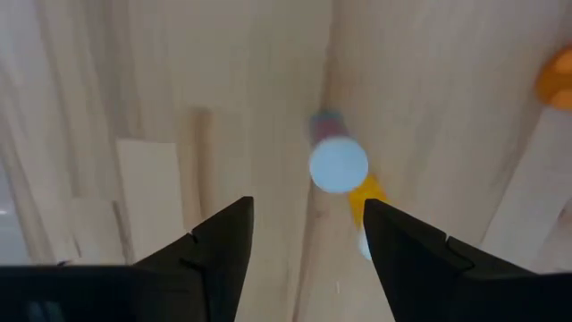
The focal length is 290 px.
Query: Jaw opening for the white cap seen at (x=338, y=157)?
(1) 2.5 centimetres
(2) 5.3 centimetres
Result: 1
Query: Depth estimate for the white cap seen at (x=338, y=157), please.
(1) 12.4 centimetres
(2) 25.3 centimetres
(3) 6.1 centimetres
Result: 1
